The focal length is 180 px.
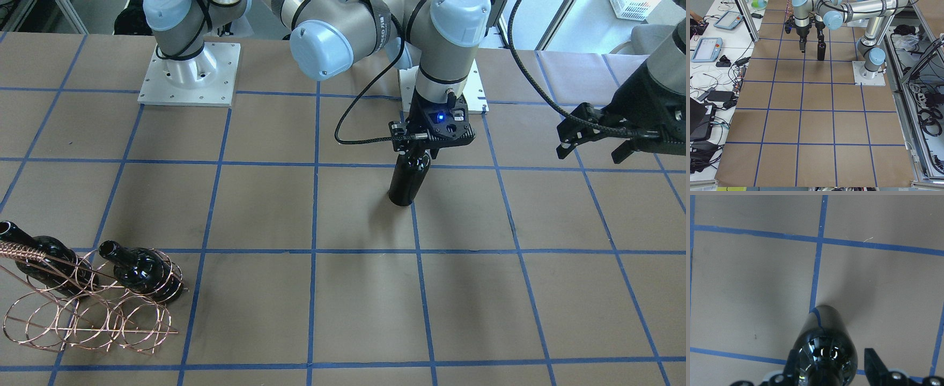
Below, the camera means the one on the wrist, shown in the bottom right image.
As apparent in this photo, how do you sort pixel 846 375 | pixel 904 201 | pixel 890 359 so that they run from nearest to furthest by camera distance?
pixel 846 375
pixel 904 201
pixel 890 359

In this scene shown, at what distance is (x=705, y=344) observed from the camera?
362 mm

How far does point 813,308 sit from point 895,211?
0.735 feet

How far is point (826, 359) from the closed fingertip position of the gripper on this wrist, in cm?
2.2

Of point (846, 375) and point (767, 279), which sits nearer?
point (846, 375)

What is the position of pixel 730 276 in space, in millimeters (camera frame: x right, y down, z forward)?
(-167, -24, 345)

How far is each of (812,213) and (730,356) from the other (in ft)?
1.03

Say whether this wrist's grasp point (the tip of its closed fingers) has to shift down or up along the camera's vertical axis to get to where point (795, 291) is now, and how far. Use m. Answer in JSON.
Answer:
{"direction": "up", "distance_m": 0.057}

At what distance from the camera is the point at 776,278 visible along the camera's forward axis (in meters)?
0.34

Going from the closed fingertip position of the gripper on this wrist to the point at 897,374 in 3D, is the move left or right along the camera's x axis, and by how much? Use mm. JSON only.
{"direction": "right", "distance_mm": 36}

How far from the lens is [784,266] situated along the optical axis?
338 mm

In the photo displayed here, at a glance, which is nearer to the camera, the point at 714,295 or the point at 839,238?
the point at 839,238

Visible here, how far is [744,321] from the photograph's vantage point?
0.35m

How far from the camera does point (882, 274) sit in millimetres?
331

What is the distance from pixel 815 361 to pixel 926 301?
0.25m

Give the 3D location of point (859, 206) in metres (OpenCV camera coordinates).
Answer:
(0.070, -0.145, 0.320)

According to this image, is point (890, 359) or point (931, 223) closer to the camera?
point (931, 223)

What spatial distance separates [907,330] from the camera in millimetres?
339

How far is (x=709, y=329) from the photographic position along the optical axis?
0.36 m

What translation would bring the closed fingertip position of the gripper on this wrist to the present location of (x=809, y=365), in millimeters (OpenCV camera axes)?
(-20, 14, 20)

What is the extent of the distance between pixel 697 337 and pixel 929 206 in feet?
1.62

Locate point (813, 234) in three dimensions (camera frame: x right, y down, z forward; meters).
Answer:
(-0.011, -0.097, 0.329)

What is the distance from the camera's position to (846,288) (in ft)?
1.10

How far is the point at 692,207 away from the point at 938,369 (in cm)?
54.9

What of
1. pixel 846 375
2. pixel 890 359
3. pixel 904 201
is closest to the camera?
pixel 846 375

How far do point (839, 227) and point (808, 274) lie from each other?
101 mm

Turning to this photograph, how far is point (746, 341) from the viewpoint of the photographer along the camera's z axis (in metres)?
0.36
